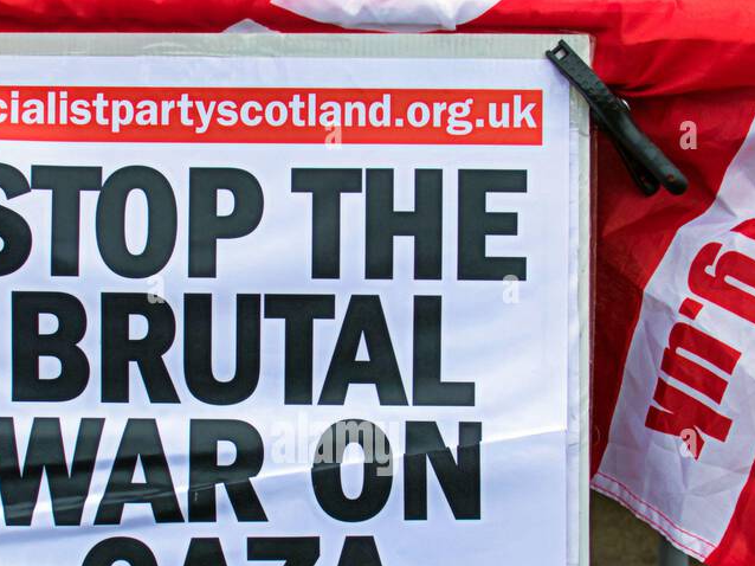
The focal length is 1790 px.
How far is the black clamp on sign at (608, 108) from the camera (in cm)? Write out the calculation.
Edge pixels: (554, 45), (675, 196)
Physical size ≈ 15.8 cm
Size in the image = √((675 - 554)² + (196 - 45)²) = 193 px
Depth = focal length · physical size / size in the image = 1790 · 15.8 / 193 = 146.5 cm
